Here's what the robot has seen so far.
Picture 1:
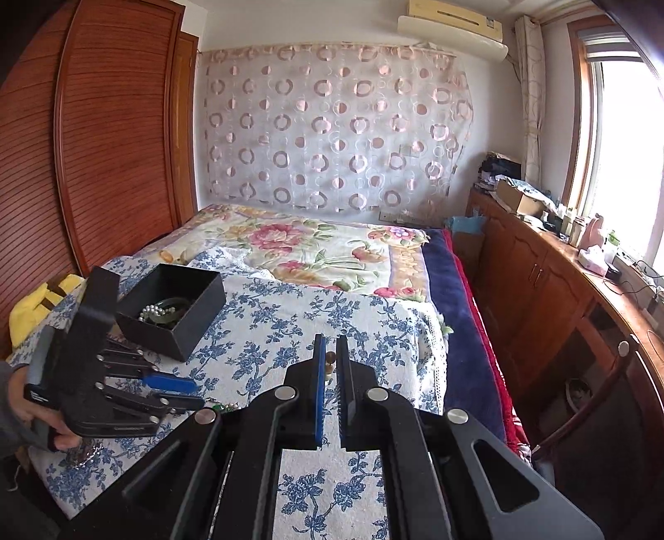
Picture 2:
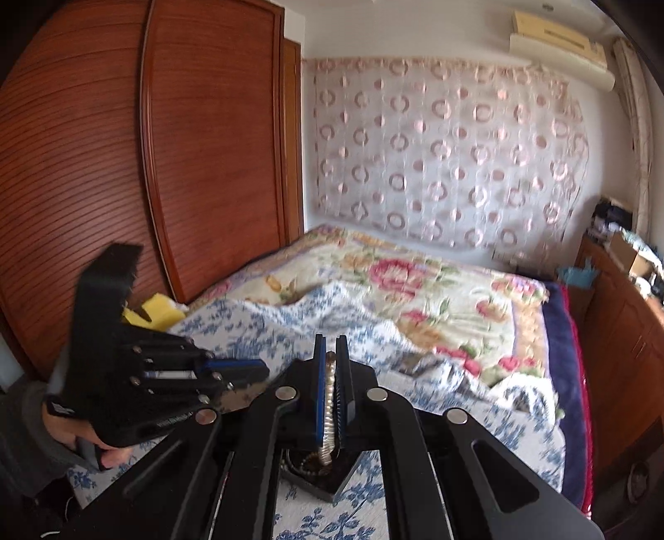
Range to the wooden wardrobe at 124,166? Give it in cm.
approx. 59 centimetres
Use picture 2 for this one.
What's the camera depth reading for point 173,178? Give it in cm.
approx. 75 centimetres
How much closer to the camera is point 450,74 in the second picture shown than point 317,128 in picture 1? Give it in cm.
54 centimetres
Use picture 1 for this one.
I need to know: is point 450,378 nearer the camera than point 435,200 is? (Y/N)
Y
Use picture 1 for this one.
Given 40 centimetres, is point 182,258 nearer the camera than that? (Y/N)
N
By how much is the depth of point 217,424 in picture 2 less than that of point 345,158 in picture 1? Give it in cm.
184 centimetres
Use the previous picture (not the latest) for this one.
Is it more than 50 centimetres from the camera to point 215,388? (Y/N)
N
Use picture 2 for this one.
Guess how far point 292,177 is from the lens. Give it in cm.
approx. 212 centimetres
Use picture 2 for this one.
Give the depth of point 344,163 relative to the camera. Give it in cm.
approx. 203 centimetres
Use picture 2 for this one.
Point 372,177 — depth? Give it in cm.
approx. 197 centimetres
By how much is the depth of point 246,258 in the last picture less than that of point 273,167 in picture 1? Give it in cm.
77 centimetres
